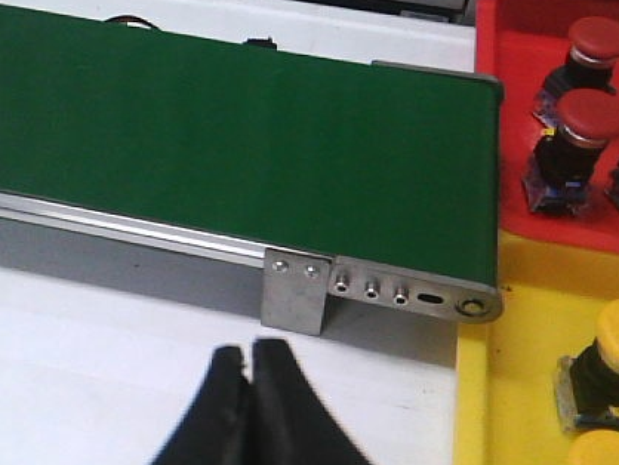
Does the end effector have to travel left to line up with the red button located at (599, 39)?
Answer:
No
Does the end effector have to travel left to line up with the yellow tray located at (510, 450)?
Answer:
No
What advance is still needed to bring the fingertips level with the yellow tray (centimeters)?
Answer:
19.5
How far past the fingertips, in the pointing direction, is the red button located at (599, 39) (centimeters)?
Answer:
35.6
